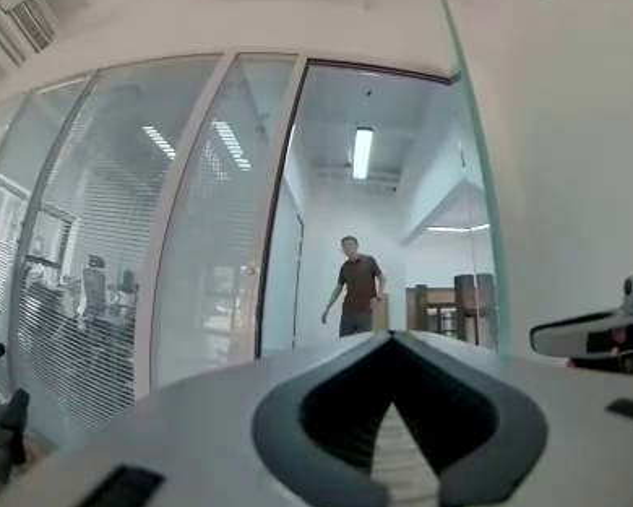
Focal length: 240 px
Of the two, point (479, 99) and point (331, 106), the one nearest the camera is point (479, 99).
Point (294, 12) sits 1241 mm from the camera.
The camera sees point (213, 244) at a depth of 1018 mm.
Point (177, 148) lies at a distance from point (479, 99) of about 1623 mm.
